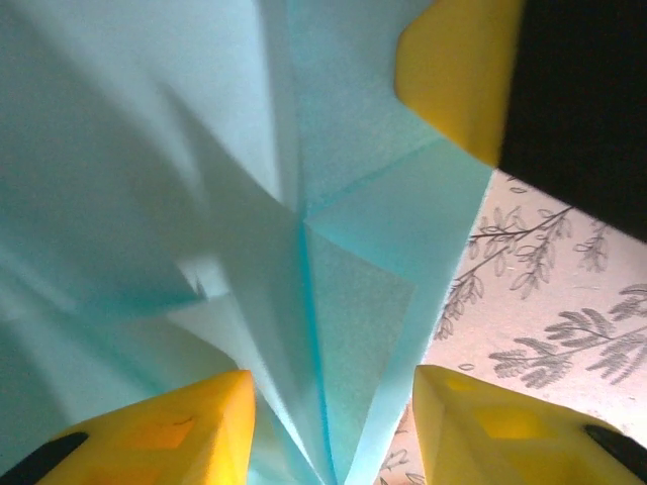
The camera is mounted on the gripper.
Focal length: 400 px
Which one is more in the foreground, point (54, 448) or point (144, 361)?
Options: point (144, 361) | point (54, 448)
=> point (54, 448)
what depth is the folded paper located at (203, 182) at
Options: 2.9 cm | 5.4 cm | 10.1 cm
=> 10.1 cm
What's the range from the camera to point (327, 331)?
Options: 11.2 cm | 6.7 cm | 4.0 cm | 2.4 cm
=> 11.2 cm
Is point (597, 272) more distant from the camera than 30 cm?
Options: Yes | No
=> No
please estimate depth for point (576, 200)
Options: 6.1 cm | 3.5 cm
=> 6.1 cm
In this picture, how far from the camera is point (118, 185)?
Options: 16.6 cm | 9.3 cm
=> 9.3 cm
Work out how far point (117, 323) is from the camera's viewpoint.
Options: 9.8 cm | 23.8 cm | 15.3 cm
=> 9.8 cm
